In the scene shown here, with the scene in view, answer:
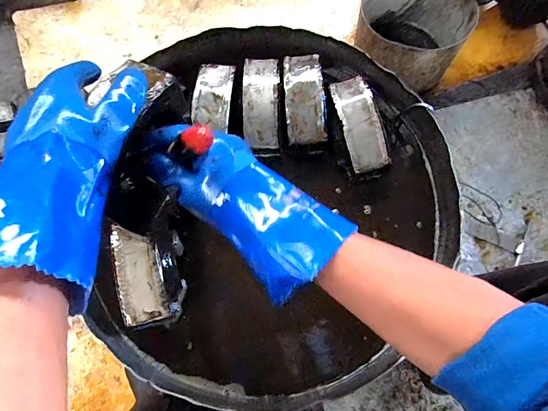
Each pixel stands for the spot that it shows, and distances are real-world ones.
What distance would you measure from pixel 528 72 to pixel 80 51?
1335 mm

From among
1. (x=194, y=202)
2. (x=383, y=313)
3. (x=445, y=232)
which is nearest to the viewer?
(x=383, y=313)

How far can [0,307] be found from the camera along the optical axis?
19.9 centimetres

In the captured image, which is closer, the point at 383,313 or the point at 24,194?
the point at 24,194

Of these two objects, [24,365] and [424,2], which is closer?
[24,365]

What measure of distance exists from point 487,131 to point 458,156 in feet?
0.334

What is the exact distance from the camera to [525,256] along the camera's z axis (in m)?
0.895

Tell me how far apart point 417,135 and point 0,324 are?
22.90 inches

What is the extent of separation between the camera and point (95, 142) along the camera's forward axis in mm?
288

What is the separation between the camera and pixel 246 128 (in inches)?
21.42

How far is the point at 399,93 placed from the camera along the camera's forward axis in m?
0.569

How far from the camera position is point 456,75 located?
1.051m

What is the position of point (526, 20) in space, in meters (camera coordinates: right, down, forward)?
(0.734, -0.538, 1.014)

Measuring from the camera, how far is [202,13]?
1094 millimetres

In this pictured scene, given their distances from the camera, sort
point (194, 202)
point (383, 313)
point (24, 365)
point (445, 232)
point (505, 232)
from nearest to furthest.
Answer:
point (24, 365) → point (383, 313) → point (194, 202) → point (445, 232) → point (505, 232)

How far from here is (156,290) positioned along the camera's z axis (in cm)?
46.6

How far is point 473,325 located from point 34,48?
1.270 metres

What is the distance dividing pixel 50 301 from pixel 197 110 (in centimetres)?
38.1

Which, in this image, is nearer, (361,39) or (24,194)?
(24,194)

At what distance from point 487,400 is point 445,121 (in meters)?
0.895

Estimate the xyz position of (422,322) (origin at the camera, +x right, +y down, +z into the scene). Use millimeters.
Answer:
(115, 90, 270)

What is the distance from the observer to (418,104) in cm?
54.5

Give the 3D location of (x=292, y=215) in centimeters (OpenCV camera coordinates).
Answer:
(1.6, 0.9, 30.2)
